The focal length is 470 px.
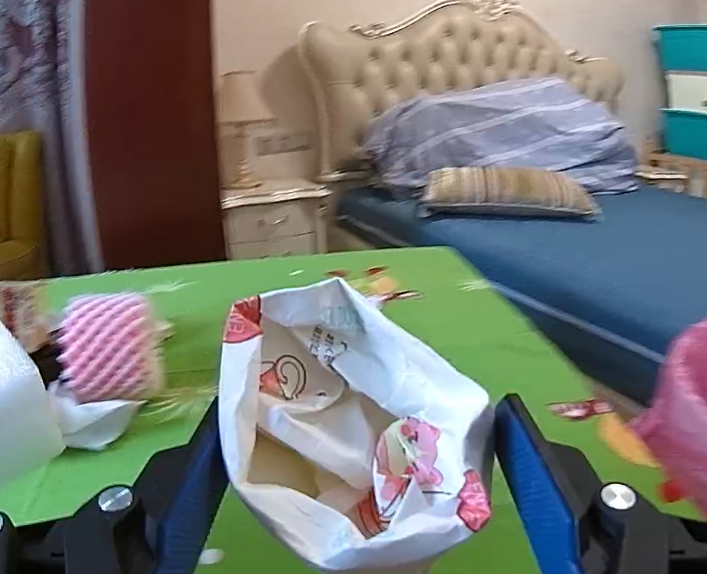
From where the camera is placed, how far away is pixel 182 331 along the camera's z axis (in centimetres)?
44.2

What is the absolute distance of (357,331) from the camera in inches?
4.52

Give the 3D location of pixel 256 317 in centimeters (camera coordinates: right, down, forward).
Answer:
(-2.3, 0.7, 11.3)

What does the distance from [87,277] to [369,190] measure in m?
1.519

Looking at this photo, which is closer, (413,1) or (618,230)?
(618,230)

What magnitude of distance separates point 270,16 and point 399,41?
0.622m

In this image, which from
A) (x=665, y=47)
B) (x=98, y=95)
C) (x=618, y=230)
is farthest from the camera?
(x=665, y=47)

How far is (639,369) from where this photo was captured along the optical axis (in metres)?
0.710

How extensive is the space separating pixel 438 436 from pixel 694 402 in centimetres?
23.9

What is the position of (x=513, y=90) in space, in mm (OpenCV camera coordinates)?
(698, -865, 1874)

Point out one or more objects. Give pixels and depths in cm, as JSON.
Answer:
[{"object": "bed", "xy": [639, 243], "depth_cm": 110.3}, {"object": "crumpled white printed paper bag", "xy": [355, 435], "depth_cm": 10.5}]

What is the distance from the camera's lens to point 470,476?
0.093 metres

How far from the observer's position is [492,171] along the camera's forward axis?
4.707ft

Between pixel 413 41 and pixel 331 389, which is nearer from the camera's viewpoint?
pixel 331 389

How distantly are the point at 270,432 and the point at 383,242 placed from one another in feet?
5.326

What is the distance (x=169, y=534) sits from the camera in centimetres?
6.8

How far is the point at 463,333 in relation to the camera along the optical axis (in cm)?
41.1

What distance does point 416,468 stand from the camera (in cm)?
9.7
